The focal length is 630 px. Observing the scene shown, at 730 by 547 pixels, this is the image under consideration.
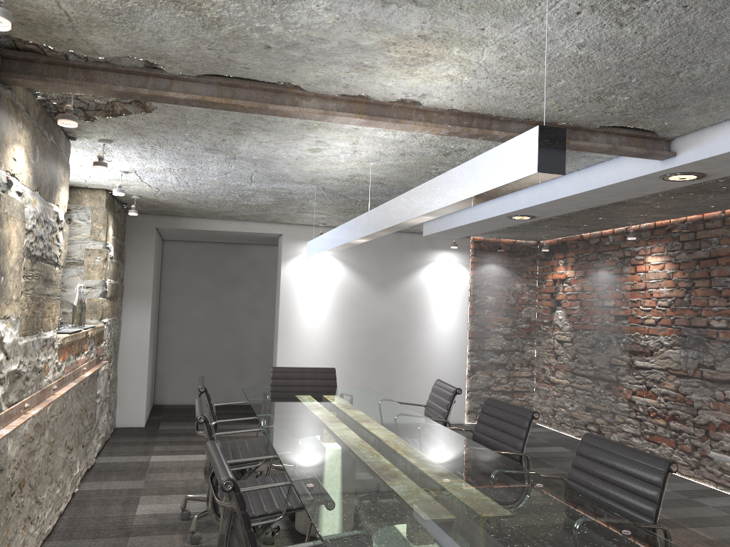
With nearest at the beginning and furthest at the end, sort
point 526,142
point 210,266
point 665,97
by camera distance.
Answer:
point 526,142
point 665,97
point 210,266

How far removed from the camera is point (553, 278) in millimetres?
5585

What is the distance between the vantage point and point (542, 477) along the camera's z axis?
89.6 inches

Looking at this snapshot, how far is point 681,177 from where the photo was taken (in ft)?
10.4

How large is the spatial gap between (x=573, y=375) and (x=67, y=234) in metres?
3.93

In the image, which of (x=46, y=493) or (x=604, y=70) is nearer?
(x=604, y=70)

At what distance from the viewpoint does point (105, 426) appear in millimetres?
5365

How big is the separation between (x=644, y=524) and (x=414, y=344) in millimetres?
5164

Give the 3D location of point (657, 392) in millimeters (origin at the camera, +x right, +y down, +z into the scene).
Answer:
(1977, 802, 4270)

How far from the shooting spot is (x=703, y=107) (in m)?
2.53

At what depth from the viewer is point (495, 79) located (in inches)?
91.4

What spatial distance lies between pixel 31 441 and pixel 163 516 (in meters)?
1.15

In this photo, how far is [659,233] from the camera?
4.33 meters

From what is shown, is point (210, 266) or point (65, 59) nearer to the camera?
point (65, 59)

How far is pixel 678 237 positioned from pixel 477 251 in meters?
3.06

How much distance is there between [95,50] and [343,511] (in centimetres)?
175

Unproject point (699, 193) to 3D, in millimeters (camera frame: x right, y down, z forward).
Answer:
(2118, -508, 4001)

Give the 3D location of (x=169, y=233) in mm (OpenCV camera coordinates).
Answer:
(-2180, -441, 7044)

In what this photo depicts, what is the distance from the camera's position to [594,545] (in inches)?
63.8

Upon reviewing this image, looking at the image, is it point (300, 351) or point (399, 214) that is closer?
point (399, 214)

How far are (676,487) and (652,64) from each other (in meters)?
3.02

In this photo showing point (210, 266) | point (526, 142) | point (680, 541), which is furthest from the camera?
point (210, 266)

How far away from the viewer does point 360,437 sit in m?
2.84
